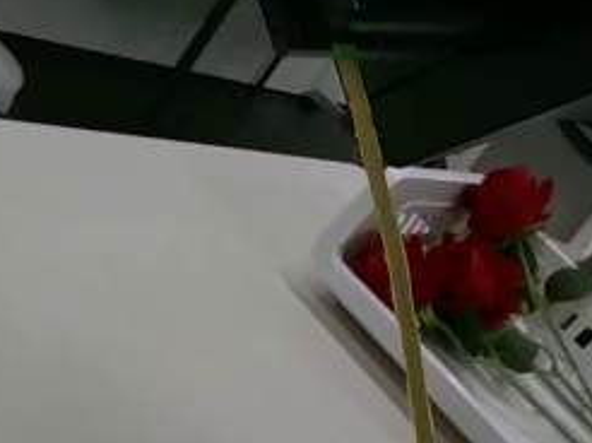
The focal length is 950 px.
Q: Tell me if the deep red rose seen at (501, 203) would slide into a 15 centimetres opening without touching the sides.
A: Yes
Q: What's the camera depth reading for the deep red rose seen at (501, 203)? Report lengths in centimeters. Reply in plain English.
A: It's 86.1 centimetres away.
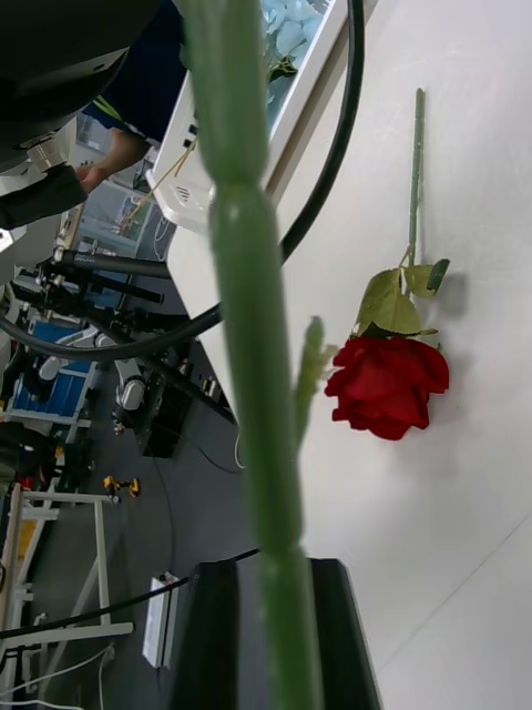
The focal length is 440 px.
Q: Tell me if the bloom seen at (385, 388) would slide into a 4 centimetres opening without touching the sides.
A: No
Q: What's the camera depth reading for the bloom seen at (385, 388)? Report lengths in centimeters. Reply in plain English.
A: It's 28.1 centimetres away.
